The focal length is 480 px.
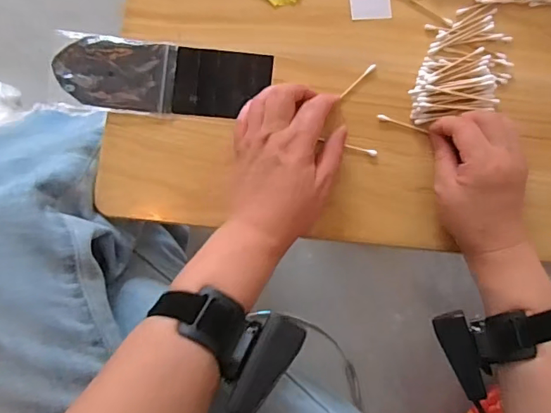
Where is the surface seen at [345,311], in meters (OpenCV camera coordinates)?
(0.145, 0.206, 0.964)

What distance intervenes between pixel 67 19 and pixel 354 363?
2.954 ft

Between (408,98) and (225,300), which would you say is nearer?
(225,300)

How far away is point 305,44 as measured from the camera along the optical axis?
1.409 ft

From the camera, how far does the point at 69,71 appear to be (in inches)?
16.65

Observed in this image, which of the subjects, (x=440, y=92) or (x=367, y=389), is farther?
(x=367, y=389)

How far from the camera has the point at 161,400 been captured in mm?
309

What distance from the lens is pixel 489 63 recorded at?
418mm

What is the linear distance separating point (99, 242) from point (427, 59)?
330mm

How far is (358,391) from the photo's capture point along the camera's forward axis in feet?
3.096

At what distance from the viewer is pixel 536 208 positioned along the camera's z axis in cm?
43.8

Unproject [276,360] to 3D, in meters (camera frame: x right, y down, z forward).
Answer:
(0.004, 0.107, 0.354)

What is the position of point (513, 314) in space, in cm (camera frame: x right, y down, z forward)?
(18.9, 8.5, 36.3)

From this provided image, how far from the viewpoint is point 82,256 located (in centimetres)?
39.5

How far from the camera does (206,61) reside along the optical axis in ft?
1.410

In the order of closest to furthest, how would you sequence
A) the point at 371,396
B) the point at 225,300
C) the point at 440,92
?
the point at 225,300 < the point at 440,92 < the point at 371,396

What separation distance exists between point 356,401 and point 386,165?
0.651 m

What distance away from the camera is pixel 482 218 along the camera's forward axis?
1.218ft

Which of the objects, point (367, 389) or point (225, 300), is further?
point (367, 389)

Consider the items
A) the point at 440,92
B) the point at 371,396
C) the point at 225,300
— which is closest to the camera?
the point at 225,300

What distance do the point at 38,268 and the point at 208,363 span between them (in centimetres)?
14.4

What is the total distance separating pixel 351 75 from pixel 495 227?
0.608 ft
